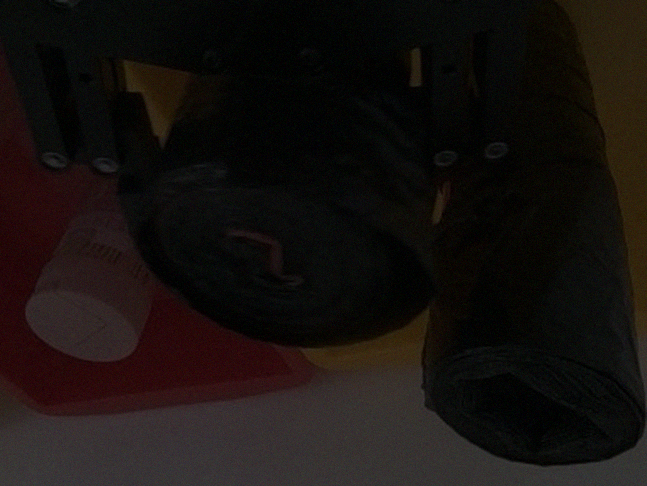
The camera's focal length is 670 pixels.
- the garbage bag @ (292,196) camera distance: 12.2 cm
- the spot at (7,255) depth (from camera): 38.8 cm
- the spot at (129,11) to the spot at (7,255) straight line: 31.5 cm
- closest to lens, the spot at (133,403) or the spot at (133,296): the spot at (133,296)
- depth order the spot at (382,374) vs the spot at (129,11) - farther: the spot at (382,374)
